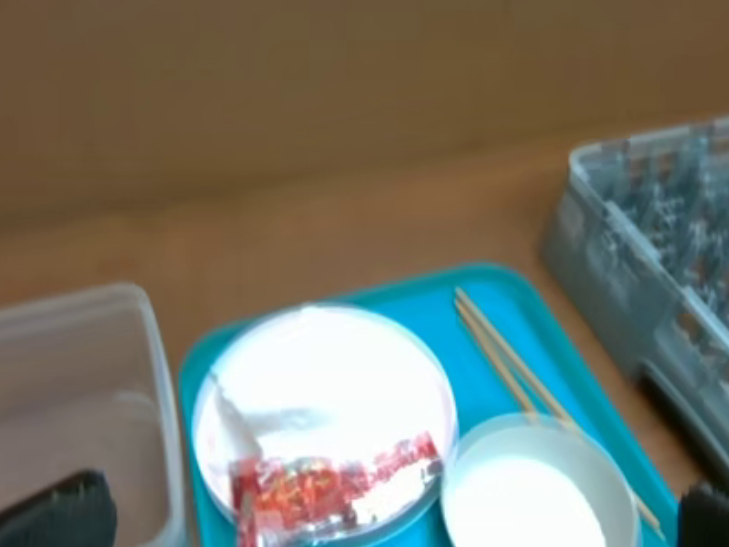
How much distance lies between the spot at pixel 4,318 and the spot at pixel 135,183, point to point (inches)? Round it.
approximately 9 inches
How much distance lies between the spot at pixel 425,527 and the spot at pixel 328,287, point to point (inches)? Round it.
approximately 9 inches
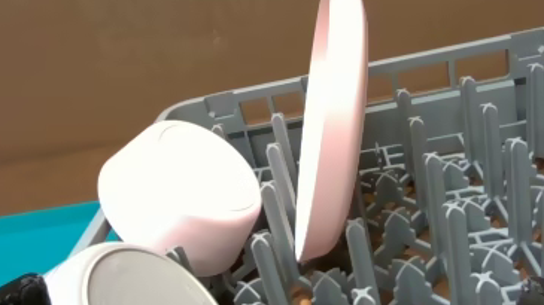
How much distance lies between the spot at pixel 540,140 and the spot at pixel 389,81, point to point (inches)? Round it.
approximately 5 inches
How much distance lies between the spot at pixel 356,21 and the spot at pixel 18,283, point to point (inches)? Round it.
approximately 8 inches
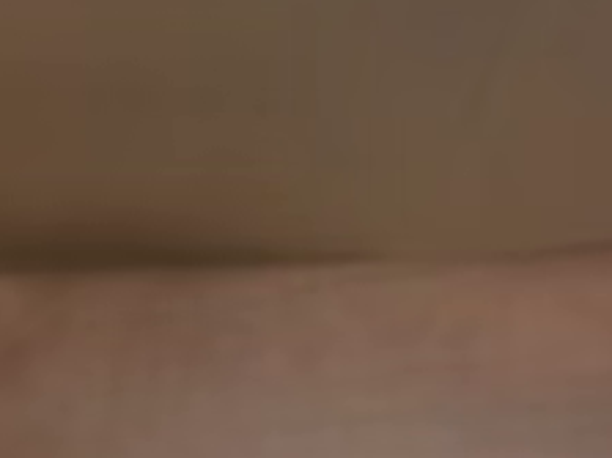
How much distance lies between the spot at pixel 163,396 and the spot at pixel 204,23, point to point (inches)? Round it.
approximately 8 inches
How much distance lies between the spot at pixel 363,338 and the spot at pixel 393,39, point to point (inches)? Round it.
approximately 7 inches
